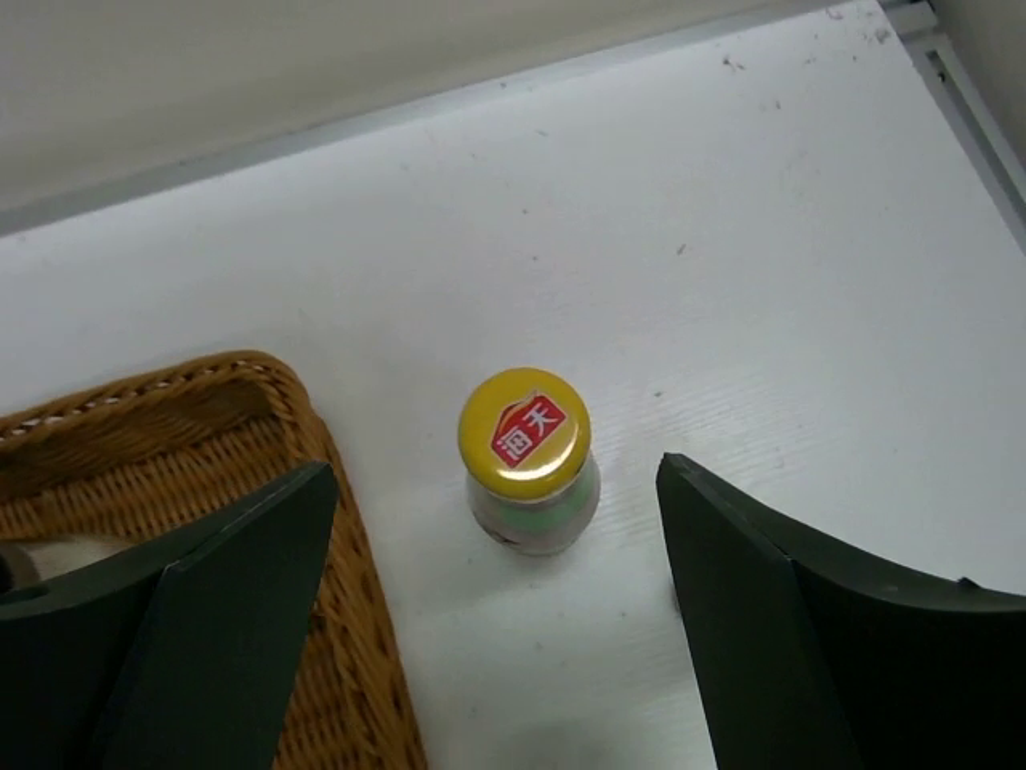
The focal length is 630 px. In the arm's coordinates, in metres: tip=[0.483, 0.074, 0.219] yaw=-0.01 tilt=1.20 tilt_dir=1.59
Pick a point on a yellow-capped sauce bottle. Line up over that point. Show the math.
Yellow-capped sauce bottle: at (525, 424)
Going straight down, the gripper lands at: (495, 474)
Offset right in the picture: about 0.007 m
Offset up in the picture: about 0.012 m
Picture right, in the arm's axes = (cos(yaw), sin(yaw)) = (cos(-0.01), sin(-0.01)) = (1.000, -0.010)
Picture up, in the arm's axes = (-sin(yaw), cos(yaw)) = (0.010, 1.000)
Move = offset right * picture right + offset up * picture up = 0.007 * (1.000, -0.010) + 0.012 * (0.010, 1.000) = (0.007, 0.012) m
Goal = tip + move = (0.483, 0.074) + (0.007, 0.012) = (0.490, 0.086) m
Length of the move = sqrt(0.007^2 + 0.012^2) = 0.014 m
Lined up before moving (within 0.02 m)? 0.014 < 0.02, so yes
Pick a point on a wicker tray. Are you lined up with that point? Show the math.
Wicker tray: at (130, 457)
Going straight down, the gripper lands at: (495, 474)
Offset right in the picture: about -0.217 m
Offset up in the picture: about 0.048 m
Picture right, in the arm's axes = (cos(yaw), sin(yaw)) = (cos(-0.01), sin(-0.01)) = (1.000, -0.010)
Picture up, in the arm's axes = (-sin(yaw), cos(yaw)) = (0.010, 1.000)
Move = offset right * picture right + offset up * picture up = -0.217 * (1.000, -0.010) + 0.048 * (0.010, 1.000) = (-0.217, 0.050) m
Goal = tip + move = (0.483, 0.074) + (-0.217, 0.050) = (0.266, 0.124) m
Length of the move = sqrt((-0.217)^2 + 0.050^2) = 0.223 m
Lined up (within 0.02 m)? 0.223 >= 0.02, so no
